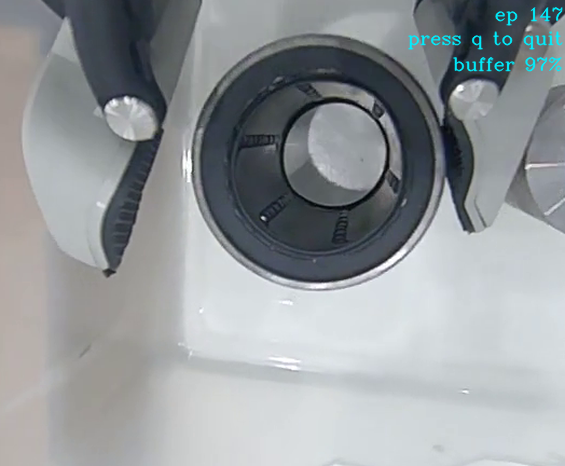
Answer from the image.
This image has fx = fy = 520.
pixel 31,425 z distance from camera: 12 cm
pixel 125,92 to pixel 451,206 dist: 12 cm
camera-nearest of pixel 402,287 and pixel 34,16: pixel 34,16
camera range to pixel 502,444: 16 cm
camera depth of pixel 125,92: 8 cm
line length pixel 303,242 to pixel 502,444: 10 cm
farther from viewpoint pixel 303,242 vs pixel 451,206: pixel 451,206
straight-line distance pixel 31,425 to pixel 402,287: 12 cm
